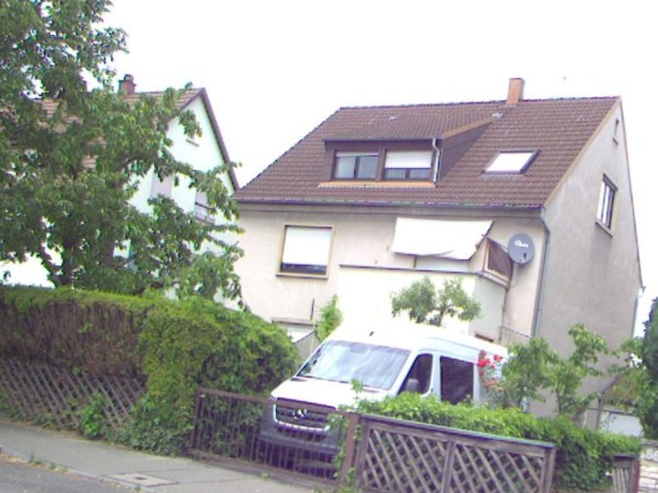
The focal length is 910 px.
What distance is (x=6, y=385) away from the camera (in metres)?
15.8

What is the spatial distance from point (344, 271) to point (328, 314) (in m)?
1.18

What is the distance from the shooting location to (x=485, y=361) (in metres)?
16.1

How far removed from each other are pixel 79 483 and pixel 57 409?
4.74 meters

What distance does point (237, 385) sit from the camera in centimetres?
1385

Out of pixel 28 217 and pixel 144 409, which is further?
pixel 28 217

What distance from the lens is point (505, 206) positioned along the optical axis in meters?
24.6

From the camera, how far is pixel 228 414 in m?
13.9

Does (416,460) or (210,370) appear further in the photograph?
(210,370)

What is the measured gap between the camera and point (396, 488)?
456 inches

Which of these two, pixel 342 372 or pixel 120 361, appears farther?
pixel 342 372

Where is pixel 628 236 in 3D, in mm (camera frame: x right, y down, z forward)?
(10316, -368, 30888)

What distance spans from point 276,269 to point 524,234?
27.5ft

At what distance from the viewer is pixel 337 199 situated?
2802cm

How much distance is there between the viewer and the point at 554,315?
25.3 metres

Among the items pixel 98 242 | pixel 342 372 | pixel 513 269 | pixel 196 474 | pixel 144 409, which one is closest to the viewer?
pixel 196 474

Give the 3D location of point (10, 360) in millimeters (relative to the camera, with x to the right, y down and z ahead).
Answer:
(-5440, 1910, 16059)

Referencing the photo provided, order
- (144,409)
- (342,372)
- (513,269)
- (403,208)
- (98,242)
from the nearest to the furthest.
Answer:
(144,409)
(342,372)
(98,242)
(513,269)
(403,208)

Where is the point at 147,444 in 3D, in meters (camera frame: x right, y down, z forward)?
(-2.65, 2.79, 13.35)

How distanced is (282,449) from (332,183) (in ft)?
57.1

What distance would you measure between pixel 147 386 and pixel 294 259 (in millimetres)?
15193

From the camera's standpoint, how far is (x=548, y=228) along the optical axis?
24256mm

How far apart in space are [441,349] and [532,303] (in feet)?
32.1
